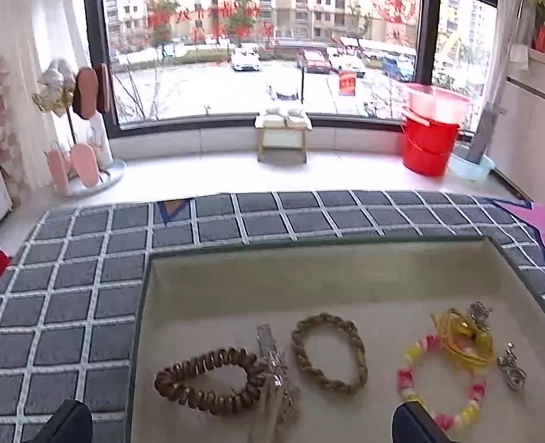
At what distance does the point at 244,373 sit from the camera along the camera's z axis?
0.200m

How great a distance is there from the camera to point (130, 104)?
184.0 centimetres

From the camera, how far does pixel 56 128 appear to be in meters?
1.543

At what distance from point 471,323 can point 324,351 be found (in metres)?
0.117

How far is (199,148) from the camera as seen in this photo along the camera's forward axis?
76.31 inches

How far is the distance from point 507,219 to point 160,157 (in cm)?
180.4

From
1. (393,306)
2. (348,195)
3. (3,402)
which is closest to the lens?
(3,402)

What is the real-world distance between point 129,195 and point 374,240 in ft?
4.833

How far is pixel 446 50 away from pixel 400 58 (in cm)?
30.2

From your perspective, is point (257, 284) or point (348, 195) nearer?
point (257, 284)

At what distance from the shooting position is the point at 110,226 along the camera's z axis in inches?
13.29

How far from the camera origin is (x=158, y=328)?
222mm

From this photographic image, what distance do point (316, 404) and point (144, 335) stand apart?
0.109m

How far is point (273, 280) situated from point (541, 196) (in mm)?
1939

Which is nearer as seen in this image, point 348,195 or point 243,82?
point 348,195

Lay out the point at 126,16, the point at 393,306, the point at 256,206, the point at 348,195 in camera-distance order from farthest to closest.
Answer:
the point at 126,16 > the point at 348,195 > the point at 256,206 > the point at 393,306

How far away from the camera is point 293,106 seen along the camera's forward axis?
1913 mm

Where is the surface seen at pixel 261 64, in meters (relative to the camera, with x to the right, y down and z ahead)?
(-0.044, -0.860, 1.837)

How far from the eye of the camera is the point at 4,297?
24.5 centimetres

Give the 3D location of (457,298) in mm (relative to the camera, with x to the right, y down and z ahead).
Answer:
(153, 56, 265)

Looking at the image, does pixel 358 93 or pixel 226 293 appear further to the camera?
pixel 358 93

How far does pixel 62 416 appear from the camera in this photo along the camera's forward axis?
77 mm

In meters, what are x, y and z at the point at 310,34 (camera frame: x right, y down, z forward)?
(0.215, -1.021, 1.766)
